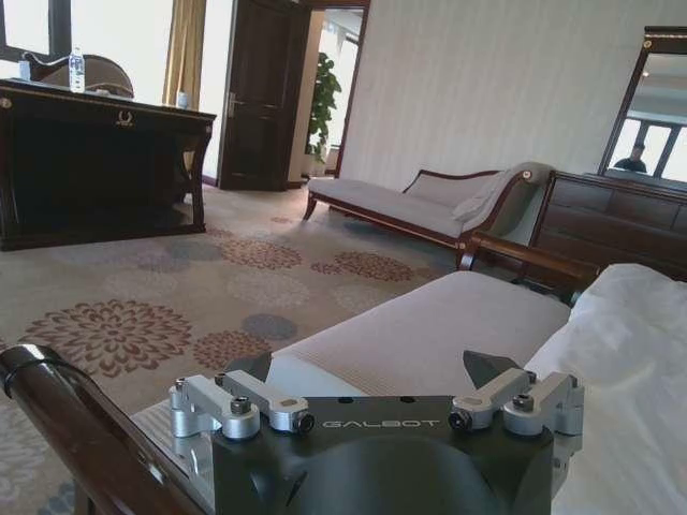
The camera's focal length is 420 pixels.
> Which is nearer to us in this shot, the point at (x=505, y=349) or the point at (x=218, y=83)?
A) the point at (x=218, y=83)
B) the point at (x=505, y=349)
B) the point at (x=505, y=349)
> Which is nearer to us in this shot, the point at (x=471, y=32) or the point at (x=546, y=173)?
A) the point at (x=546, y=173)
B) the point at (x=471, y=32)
A) the point at (x=546, y=173)
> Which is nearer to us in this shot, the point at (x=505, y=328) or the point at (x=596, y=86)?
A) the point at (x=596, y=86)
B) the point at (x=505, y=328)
B) the point at (x=505, y=328)
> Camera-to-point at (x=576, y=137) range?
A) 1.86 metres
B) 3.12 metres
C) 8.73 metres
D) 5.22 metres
B) 3.12 metres
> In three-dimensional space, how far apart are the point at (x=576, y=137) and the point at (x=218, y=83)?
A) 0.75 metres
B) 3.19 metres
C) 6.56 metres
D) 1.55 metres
B) 3.19 metres
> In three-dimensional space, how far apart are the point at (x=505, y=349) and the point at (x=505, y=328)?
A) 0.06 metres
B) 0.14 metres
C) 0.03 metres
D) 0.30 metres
B) 0.14 metres
